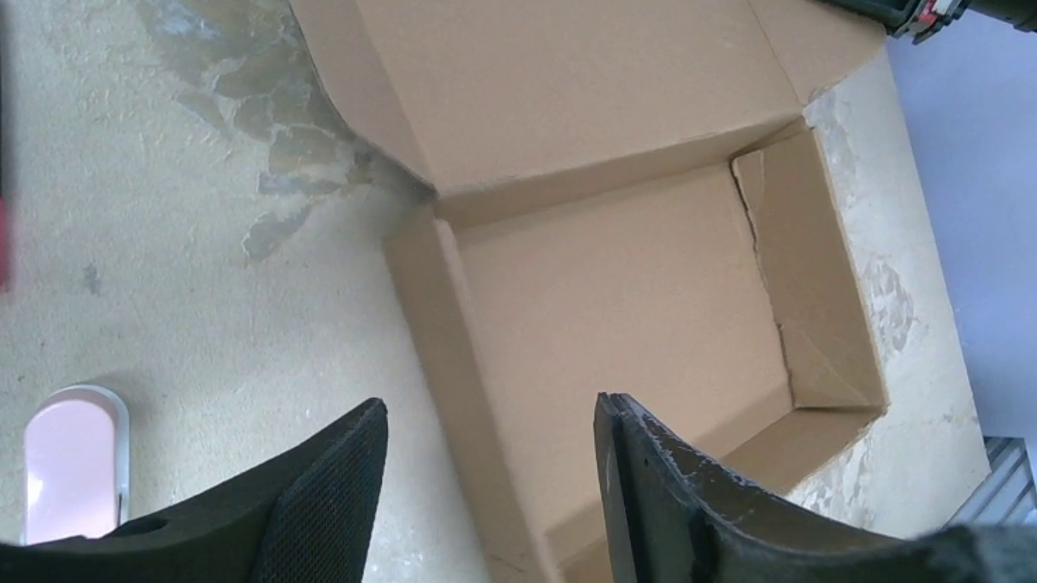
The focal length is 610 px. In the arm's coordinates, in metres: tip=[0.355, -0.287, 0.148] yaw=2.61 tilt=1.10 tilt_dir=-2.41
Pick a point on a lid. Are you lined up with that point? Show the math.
Lid: pixel (541, 68)
Going straight down, the gripper lands at: (349, 404)
Offset right in the image ~ 0.063 m
Offset up in the image ~ 0.152 m
Image right, in the arm's axes = (cos(yaw), sin(yaw)) = (cos(2.61), sin(2.61)) = (-0.862, 0.507)
Image up, in the arm's axes = (-sin(yaw), cos(yaw)) = (-0.507, -0.862)
Move = offset right * image right + offset up * image up = 0.063 * (-0.862, 0.507) + 0.152 * (-0.507, -0.862) = (-0.131, -0.099) m
New position = tip + move = (0.355, -0.287) + (-0.131, -0.099) = (0.224, -0.386) m
Distance to move = sqrt((-0.131)**2 + (-0.099)**2) = 0.164 m
Lined up (within 0.02 m)? 0.164 >= 0.02, so no
